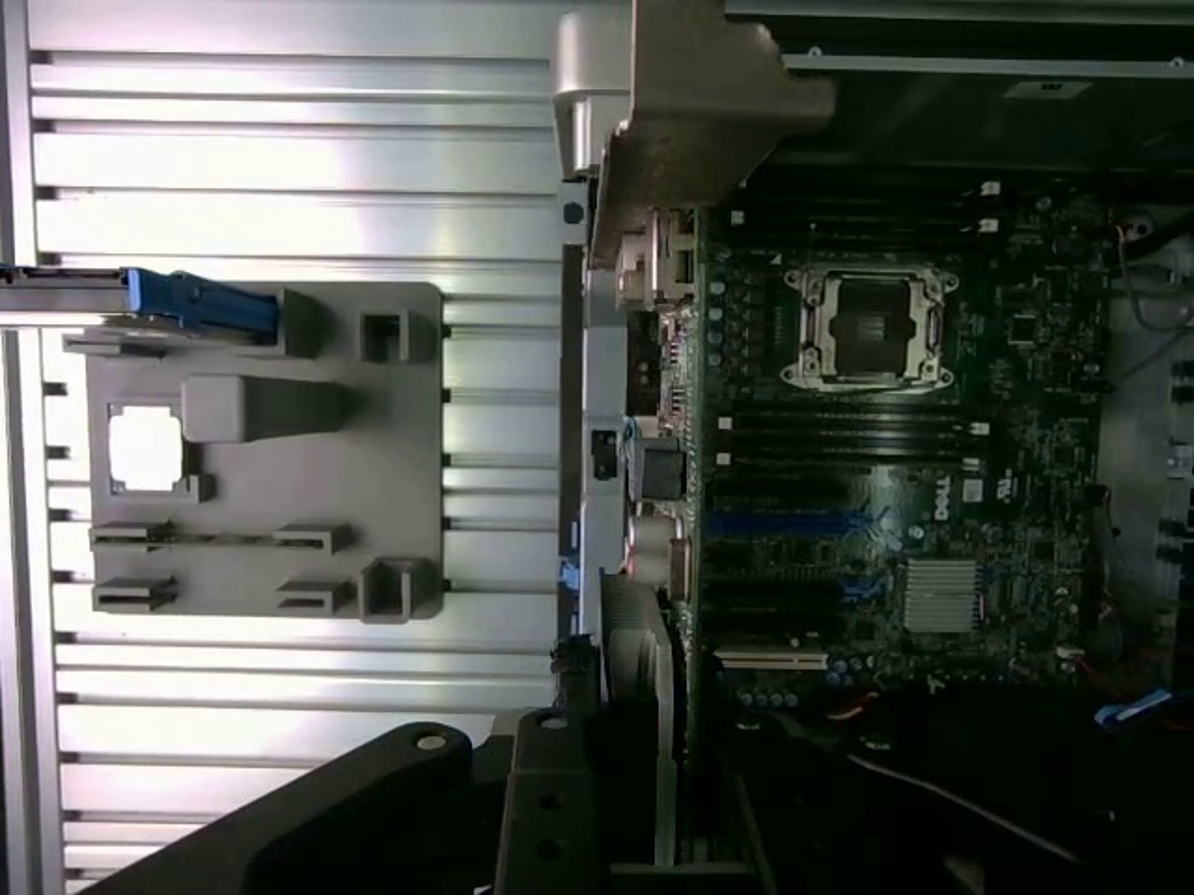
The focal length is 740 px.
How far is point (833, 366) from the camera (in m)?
0.428
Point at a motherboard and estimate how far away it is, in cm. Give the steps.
Pixel: (881, 371)
Endpoints: (886, 191), (886, 685)
Size in the image = 685 - 191 = 494 px
True size ≈ 29.5 cm
Distance = focal length * true size / size in the image = 740 * 29.5 / 494 = 44.2 cm
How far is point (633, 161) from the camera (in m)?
0.105
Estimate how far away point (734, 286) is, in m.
0.428
